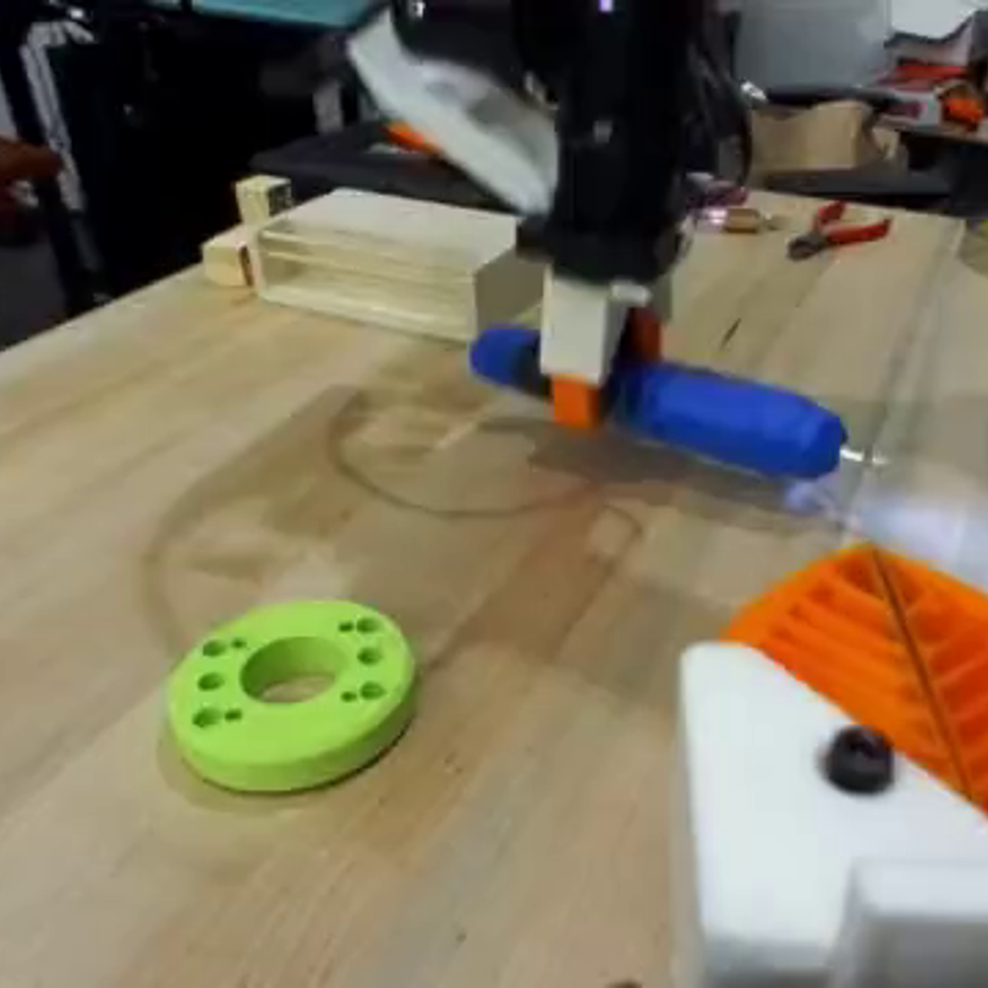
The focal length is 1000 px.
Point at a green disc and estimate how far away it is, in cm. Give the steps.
Location: (292, 687)
Endpoints: (168, 697), (413, 697)
Span in the image = 413 − 168 = 245 px
Real span ≈ 8.7 cm
Depth = focal length × real span / span in the image = 1000 × 8.7 / 245 = 35.5 cm
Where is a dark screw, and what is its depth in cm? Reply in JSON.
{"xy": [865, 780], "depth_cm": 11.8}
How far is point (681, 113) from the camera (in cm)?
41.9
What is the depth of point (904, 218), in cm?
92.2
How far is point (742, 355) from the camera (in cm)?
66.5
